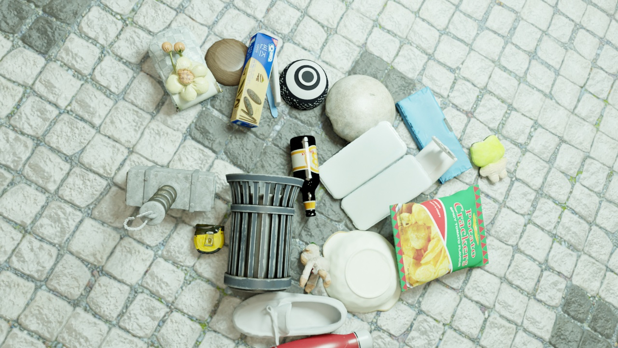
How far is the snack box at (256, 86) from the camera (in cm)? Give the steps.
Endpoints: (265, 34), (242, 126)
Actual size ~ 21.4 cm
Size in the image = sqrt((265 - 242)**2 + (126 - 34)**2) = 95 px
Focal length ~ 440 px
Distance from the camera = focal length * actual size / size in the image = 440 * 21.4 / 95 = 99.1 cm
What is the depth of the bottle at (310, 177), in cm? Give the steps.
Endpoints: (302, 135), (310, 216)
Actual size ~ 18.5 cm
Size in the image = sqrt((310 - 302)**2 + (216 - 135)**2) = 81 px
Distance from the camera = focal length * actual size / size in the image = 440 * 18.5 / 81 = 100.5 cm
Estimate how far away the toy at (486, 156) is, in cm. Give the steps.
Endpoints: (475, 142), (498, 181)
Actual size ~ 11.3 cm
Size in the image = sqrt((498 - 475)**2 + (181 - 142)**2) = 45 px
Distance from the camera = focal length * actual size / size in the image = 440 * 11.3 / 45 = 110.5 cm
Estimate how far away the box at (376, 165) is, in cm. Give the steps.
Endpoints: (330, 195), (404, 142)
Actual size ~ 20.6 cm
Size in the image = sqrt((404 - 330)**2 + (195 - 142)**2) = 91 px
Distance from the camera = focal length * actual size / size in the image = 440 * 20.6 / 91 = 99.6 cm
